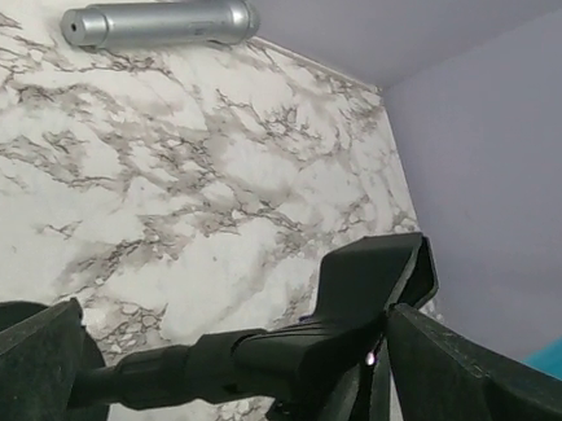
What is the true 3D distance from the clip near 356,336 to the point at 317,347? approx. 1.5 centimeters
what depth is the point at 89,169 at approx. 36.3 centimeters
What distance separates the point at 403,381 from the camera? approx. 13.3 centimeters
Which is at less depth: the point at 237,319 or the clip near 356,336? the clip near 356,336
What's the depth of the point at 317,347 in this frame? approx. 13.3 centimeters
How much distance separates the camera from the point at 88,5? approx. 38.2 centimeters
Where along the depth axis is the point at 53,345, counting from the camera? approx. 12.4 centimeters
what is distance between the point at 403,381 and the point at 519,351 approx. 79.8 centimeters
